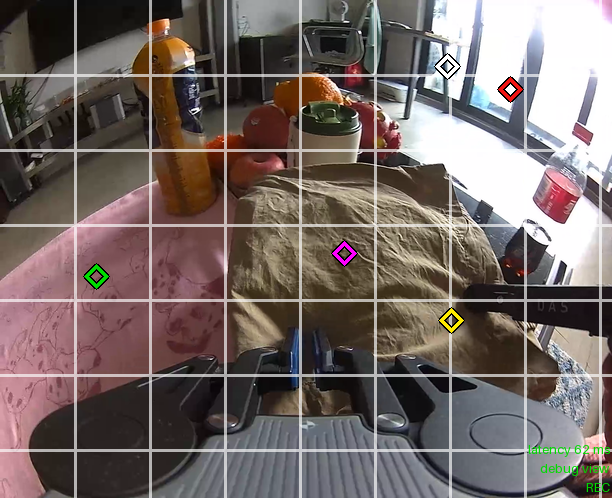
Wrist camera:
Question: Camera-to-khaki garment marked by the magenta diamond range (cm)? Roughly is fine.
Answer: 19 cm

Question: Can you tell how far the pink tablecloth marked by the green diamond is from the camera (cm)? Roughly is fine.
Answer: 32 cm

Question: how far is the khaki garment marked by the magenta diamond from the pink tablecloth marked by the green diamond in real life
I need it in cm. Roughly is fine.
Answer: 35 cm

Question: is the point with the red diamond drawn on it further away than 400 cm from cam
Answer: nope

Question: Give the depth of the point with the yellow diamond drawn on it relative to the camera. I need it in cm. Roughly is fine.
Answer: 17 cm

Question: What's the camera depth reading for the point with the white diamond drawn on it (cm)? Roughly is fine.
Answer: 171 cm

